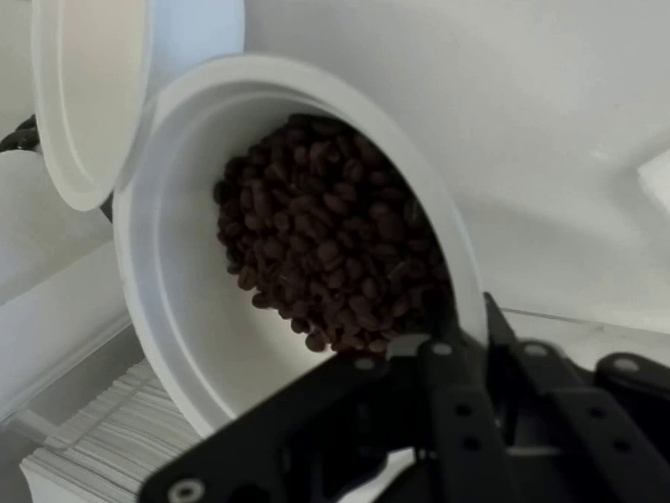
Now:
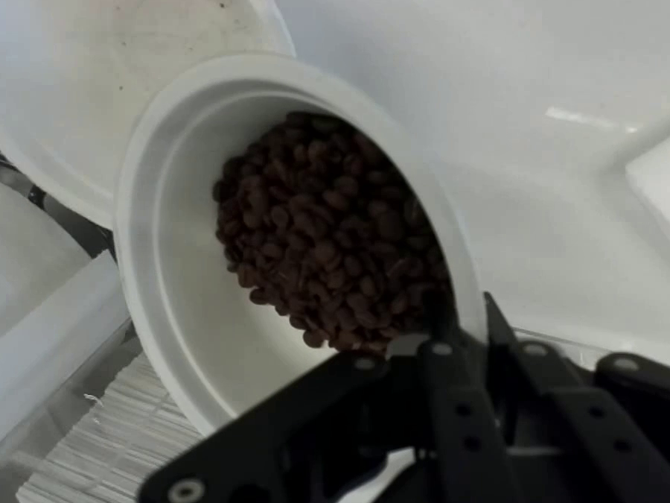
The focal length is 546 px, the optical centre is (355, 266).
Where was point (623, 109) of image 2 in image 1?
[638, 108]
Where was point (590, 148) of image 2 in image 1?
[604, 149]
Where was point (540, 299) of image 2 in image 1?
[551, 308]
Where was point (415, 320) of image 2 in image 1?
moved
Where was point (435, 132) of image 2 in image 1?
[449, 127]
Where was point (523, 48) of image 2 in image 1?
[537, 43]
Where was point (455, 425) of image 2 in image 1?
on the gripper
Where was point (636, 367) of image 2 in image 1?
on the gripper
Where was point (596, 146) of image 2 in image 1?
[610, 147]
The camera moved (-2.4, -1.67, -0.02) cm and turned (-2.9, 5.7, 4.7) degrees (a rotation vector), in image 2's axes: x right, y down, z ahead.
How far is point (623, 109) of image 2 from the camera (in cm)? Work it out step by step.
Same point in image 1: (638, 108)
Lens distortion: small
Without the rotation = (638, 108) rotated by (2.9, -5.7, -4.7) degrees = (562, 65)
Shift in x = 562 - 623 = -61 px
Pixels from centre = 562 - 355 = 207 px
Depth = (focal length * move right - pixels from centre * move ahead) / shift = (546 * (-2.4) - 207 * (-0.02)) / (-61) = (-1310.4 - (-4.14)) / (-61) = -1306.26 / (-61) = 21.4 cm
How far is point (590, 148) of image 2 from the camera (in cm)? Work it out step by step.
Same point in image 1: (604, 149)
Lens distortion: small
Without the rotation = (604, 149) rotated by (2.9, -5.7, -4.7) degrees = (533, 107)
Shift in x = 533 - 590 = -57 px
Pixels from centre = 533 - 355 = 178 px
Depth = (focal length * move right - pixels from centre * move ahead) / shift = (546 * (-2.4) - 178 * (-0.02)) / (-57) = (-1310.4 - (-3.56)) / (-57) = -1306.84 / (-57) = 22.9 cm
